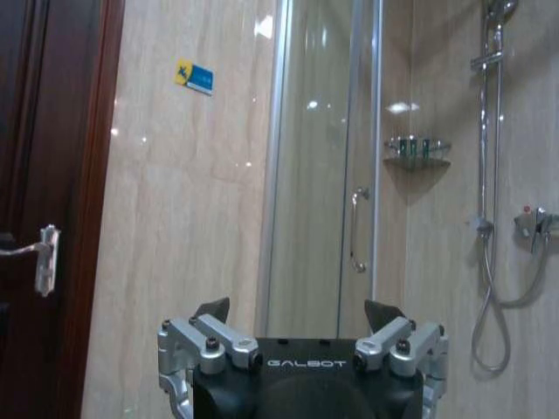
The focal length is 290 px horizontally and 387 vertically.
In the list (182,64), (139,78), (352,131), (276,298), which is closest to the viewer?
(352,131)

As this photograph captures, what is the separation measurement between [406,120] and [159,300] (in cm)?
138.1

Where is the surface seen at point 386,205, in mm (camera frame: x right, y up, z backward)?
(510, 18, -1421)

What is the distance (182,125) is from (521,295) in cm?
132.7

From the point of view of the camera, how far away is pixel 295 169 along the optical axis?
1126 millimetres

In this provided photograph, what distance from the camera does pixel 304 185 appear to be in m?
1.15

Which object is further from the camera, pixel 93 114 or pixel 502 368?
pixel 502 368

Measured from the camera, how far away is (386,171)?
1.41m

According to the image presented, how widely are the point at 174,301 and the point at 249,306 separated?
0.26 m

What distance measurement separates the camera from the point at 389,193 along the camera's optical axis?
57.55 inches

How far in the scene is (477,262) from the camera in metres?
1.22

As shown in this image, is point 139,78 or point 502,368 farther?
point 502,368

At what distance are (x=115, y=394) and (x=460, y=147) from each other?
5.076ft

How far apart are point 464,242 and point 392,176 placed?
40.1 cm

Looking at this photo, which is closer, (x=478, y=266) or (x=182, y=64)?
(x=182, y=64)

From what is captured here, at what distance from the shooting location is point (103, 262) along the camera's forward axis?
2.587 ft

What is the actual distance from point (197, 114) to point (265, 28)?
1.265 feet

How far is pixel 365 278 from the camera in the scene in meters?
0.70

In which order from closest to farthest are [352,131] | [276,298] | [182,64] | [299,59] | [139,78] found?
[352,131]
[139,78]
[182,64]
[276,298]
[299,59]

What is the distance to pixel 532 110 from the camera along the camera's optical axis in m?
1.12

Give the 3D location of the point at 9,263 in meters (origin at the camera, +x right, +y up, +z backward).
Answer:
(-0.741, -0.108, -0.758)

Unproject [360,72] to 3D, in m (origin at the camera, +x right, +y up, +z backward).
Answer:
(0.204, 0.279, -0.764)

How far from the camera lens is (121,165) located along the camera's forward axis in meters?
0.82
